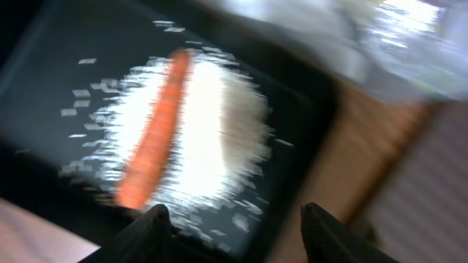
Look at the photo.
The remaining forward travel before the fingers are even with the orange carrot-like stick is 4 inches.
Relative to the jaws and in their own frame, the black tray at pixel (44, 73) is 6 inches left, 1 inch up and 5 inches forward.
Compared with the jaws, the orange carrot-like stick is off to the left.
